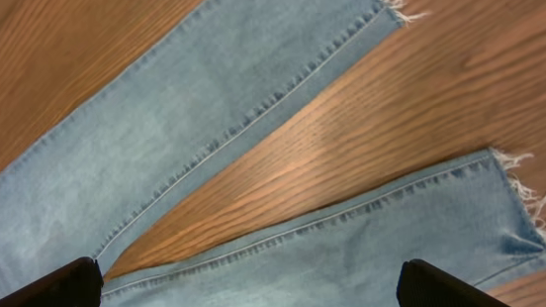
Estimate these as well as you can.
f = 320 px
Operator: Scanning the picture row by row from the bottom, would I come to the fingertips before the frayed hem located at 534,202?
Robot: Yes.
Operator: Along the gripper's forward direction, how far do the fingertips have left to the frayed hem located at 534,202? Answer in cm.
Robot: Around 18.3 centimetres.
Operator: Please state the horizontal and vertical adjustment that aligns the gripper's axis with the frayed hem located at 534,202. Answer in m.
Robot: 0.265 metres right; 0.090 metres down.
